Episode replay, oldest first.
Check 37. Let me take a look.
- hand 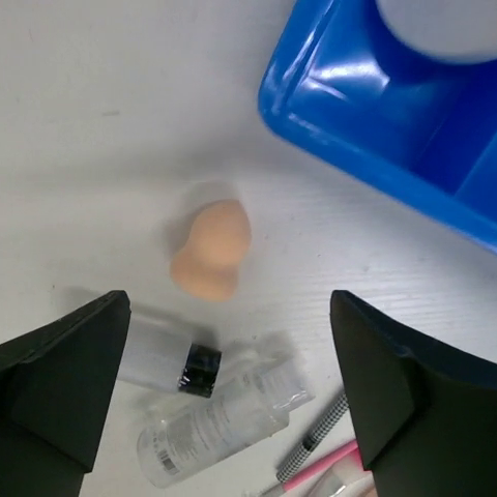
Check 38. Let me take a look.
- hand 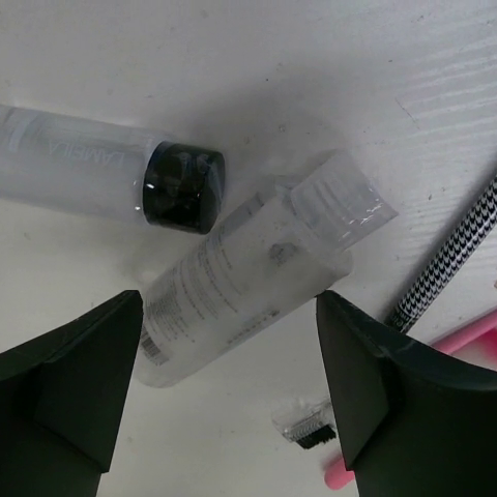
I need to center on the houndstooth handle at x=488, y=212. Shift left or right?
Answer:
Right.
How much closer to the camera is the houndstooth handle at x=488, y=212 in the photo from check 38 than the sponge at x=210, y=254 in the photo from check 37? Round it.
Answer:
7 centimetres.
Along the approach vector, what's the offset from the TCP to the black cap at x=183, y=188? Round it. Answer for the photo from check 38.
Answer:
2 centimetres.
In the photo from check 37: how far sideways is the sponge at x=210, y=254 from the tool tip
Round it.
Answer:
Left by 1 centimetre.
